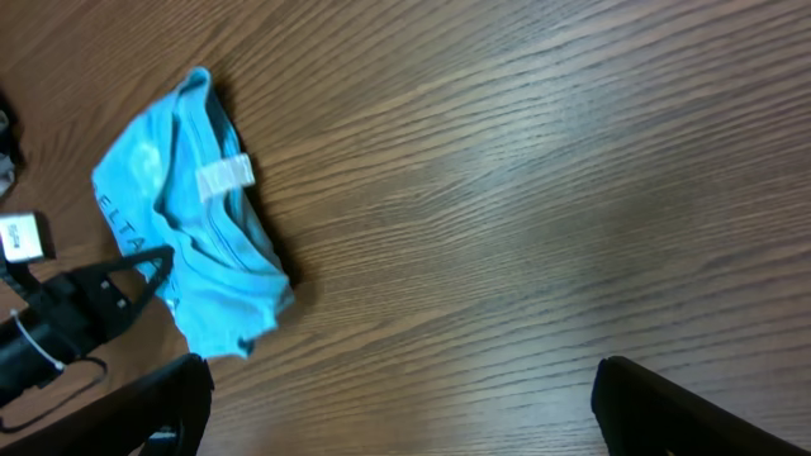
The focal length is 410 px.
Moving forward 15 centimeters along where it's aimed, does the hand stay short of the blue cloth near <226, 293>? -> yes
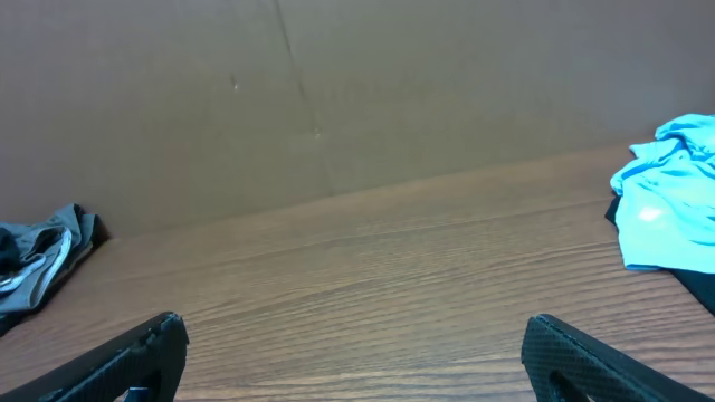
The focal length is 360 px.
Moving forward 34 centimeters along where it's aimed, does the hand stay short of the black garment near <698, 283>? -> no
